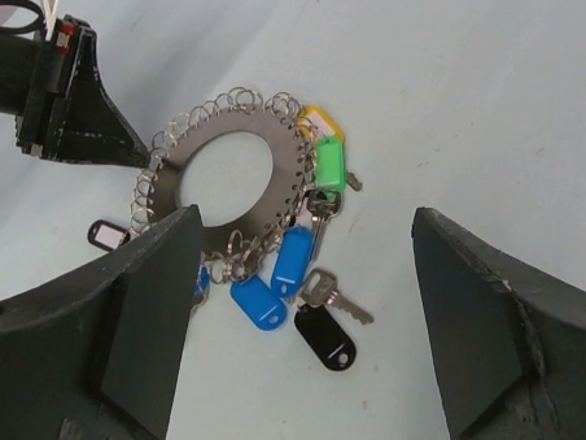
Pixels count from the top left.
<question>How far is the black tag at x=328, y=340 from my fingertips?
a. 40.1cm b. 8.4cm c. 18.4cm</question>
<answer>c.</answer>
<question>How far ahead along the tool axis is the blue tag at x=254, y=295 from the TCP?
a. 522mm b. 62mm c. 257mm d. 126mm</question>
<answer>b.</answer>
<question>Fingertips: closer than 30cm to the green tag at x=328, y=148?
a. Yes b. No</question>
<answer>a.</answer>
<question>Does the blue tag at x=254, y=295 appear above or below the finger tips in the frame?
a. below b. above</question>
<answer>a.</answer>
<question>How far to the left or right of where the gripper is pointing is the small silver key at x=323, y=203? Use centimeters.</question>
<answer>1.0cm right.</answer>
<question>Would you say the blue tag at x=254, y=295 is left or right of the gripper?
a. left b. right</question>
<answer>a.</answer>
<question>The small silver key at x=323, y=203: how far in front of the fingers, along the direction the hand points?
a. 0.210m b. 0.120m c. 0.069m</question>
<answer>b.</answer>
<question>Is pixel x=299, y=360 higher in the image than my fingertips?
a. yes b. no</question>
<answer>b.</answer>
